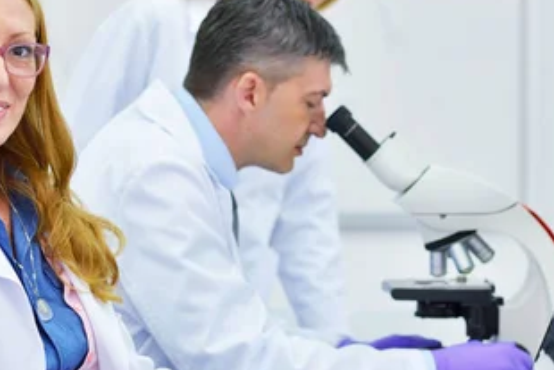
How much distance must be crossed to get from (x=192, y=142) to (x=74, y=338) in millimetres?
532

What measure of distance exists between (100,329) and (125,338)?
13 cm

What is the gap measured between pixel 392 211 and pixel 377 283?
20 centimetres

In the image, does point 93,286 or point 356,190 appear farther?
point 356,190

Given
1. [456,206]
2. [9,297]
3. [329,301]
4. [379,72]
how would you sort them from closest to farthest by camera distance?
[9,297] < [456,206] < [329,301] < [379,72]

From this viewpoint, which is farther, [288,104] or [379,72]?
[379,72]

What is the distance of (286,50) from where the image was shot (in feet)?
7.20

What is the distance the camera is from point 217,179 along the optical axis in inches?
86.0

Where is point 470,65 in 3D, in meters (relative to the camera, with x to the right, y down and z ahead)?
(0.54, -0.33, 3.94)

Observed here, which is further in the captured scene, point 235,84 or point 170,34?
point 170,34

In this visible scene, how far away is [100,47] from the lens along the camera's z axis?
3.07 metres

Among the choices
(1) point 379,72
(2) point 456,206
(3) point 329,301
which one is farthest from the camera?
(1) point 379,72

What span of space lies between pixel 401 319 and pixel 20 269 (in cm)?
154

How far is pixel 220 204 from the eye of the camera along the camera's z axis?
85.8 inches

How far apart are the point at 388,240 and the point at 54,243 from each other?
227cm

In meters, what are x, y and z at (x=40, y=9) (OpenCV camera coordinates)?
(-0.29, -0.22, 1.75)

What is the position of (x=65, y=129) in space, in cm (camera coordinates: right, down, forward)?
(-27, -7, 182)

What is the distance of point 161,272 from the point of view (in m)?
2.04

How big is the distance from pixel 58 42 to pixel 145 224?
1.90m

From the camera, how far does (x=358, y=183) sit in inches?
155

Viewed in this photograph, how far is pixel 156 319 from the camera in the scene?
6.71ft

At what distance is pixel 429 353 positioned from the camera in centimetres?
214

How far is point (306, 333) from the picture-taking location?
2522 millimetres
